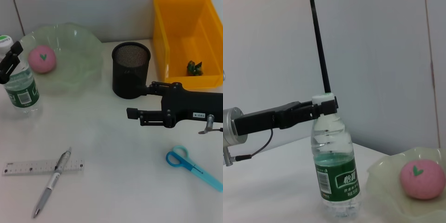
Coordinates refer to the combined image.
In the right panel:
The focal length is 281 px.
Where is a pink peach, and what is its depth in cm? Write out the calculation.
Pixel: (422, 179)
Endpoints: (419, 159), (426, 199)
Apparent span = sqrt((426 - 419)^2 + (199 - 159)^2) = 41 px
Actual span: about 6.2 cm
Depth = focal length * actual span / apparent span = 281 * 6.2 / 41 = 42.5 cm
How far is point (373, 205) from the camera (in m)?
0.468
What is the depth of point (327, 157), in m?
0.396
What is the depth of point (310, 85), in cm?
88.0
